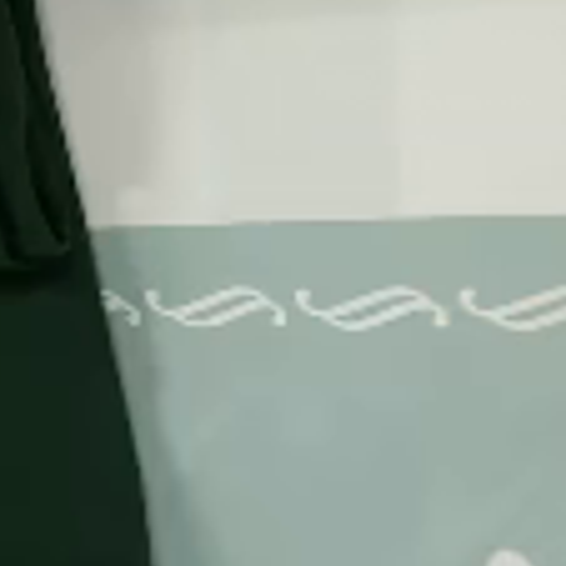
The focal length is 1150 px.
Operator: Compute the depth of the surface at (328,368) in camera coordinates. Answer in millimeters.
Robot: Around 279 mm
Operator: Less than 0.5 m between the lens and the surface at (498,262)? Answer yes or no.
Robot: Yes
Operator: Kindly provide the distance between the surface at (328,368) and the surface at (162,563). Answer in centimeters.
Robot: Around 7.6 cm
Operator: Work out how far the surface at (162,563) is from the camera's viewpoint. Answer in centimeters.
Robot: Around 30.7 cm
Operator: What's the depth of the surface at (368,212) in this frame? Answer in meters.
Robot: Around 0.266 m
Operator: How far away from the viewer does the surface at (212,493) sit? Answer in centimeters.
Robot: Around 29.7 cm
